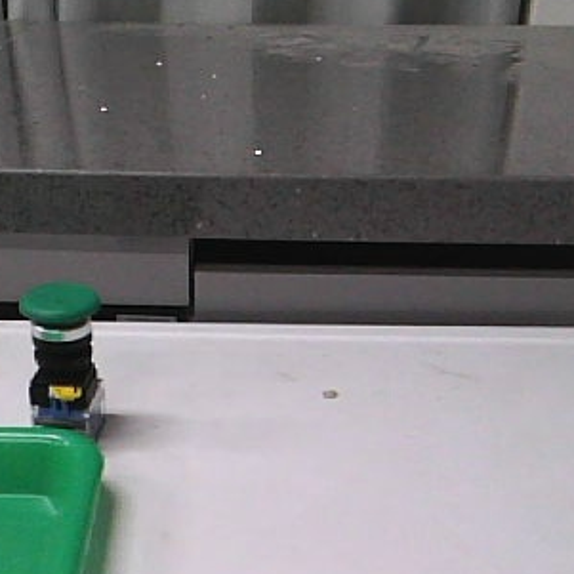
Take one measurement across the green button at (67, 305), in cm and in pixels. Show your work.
Actual span ≈ 3.6 cm
Edge pixels: (21, 305), (100, 305)
Span in the image = 100 - 21 = 79 px
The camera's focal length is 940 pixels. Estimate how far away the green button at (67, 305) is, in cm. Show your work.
Depth = focal length * actual span / span in the image = 940 * 3.6 / 79 = 42.8 cm
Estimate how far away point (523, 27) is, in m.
1.019
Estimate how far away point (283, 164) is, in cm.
56.1
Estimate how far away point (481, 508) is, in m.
0.429
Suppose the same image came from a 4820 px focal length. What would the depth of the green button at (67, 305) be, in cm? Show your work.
Depth = focal length * actual span / span in the image = 4820 * 3.6 / 79 = 219.6 cm
